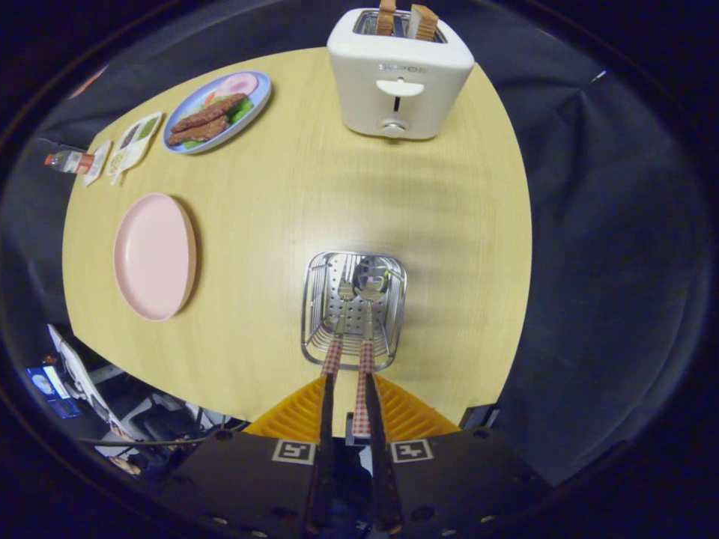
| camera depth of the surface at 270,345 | 0.291 meters |
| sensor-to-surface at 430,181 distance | 0.280 meters |
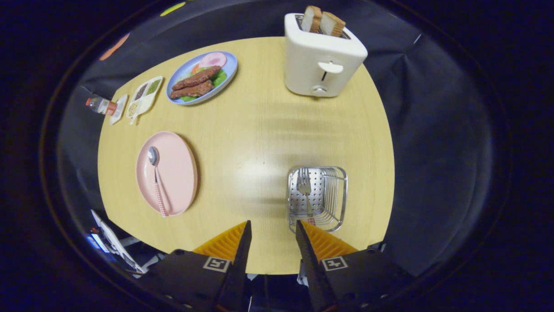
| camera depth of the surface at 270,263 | 0.255 meters |
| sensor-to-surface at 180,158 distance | 0.276 meters |
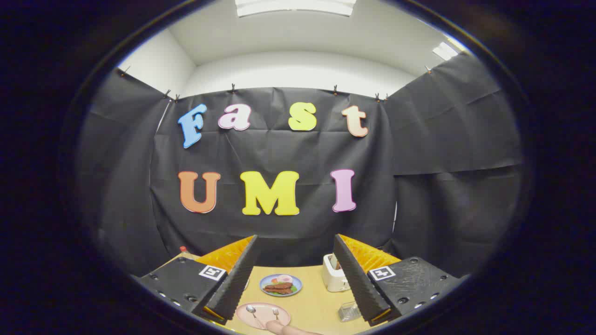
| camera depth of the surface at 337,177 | 0.968 meters |
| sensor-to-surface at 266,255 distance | 0.788 meters |
